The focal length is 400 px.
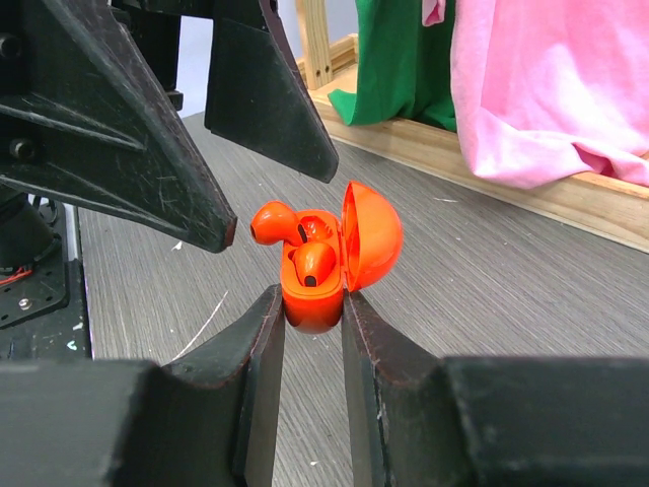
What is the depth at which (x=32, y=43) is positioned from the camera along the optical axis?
111 millimetres

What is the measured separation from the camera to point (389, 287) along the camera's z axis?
1.154ft

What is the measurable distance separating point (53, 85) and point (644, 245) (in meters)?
0.42

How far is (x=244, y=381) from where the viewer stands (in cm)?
7.2

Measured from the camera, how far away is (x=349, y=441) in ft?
0.86

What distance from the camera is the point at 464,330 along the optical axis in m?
0.31

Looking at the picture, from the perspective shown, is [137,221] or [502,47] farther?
[502,47]

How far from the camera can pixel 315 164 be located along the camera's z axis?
185 millimetres

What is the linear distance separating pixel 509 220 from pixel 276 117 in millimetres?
298

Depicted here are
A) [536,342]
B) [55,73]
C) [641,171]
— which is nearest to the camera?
[55,73]

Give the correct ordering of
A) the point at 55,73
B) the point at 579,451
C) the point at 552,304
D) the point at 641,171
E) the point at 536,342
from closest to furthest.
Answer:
the point at 579,451
the point at 55,73
the point at 536,342
the point at 552,304
the point at 641,171

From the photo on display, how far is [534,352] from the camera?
0.29 m

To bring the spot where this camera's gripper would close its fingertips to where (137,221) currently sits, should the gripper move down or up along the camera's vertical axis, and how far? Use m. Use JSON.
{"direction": "up", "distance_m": 0.026}

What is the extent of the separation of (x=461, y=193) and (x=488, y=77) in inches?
4.61

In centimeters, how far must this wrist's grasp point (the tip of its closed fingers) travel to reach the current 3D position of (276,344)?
3.6

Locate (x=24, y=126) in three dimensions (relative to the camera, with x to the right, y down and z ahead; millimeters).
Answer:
(-90, -37, 121)

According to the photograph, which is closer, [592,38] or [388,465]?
[388,465]

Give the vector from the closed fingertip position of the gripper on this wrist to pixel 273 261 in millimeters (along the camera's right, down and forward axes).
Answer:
(-43, -5, 244)

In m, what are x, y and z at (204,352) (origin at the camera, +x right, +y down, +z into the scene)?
(-0.025, 0.022, 0.085)

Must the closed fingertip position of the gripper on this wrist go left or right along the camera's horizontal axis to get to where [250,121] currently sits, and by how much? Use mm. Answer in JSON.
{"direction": "left", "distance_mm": 30}

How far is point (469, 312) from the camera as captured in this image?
1.060 ft

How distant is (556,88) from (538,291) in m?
0.21

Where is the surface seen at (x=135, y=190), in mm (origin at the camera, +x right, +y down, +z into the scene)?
(-56, -18, 121)

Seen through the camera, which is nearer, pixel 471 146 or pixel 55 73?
pixel 55 73

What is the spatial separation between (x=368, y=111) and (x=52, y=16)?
368mm

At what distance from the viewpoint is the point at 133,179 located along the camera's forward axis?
0.391 feet

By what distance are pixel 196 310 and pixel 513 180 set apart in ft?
1.01
